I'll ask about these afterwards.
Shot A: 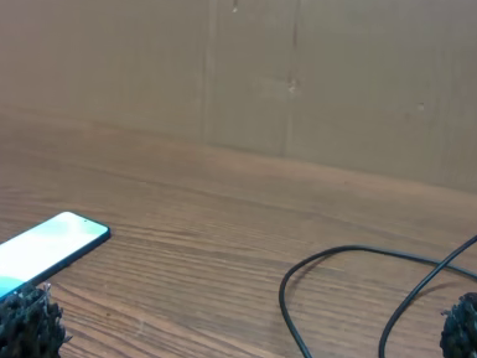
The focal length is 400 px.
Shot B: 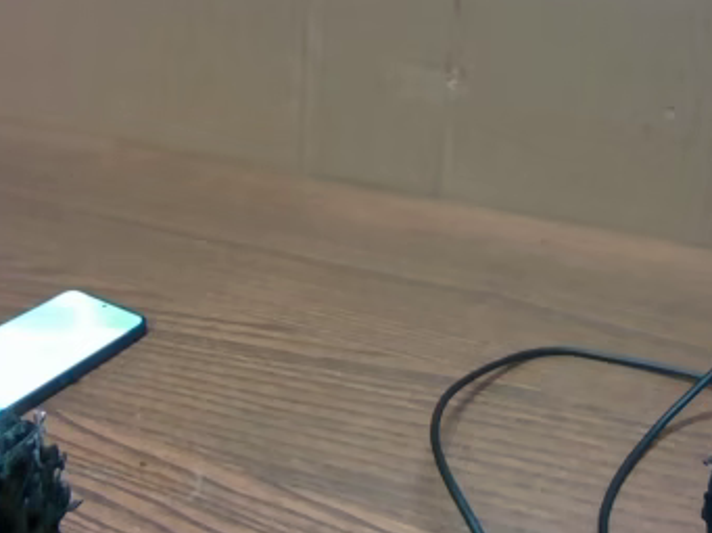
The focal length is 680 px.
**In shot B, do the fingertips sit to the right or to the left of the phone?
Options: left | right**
right

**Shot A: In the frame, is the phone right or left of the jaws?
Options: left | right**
left

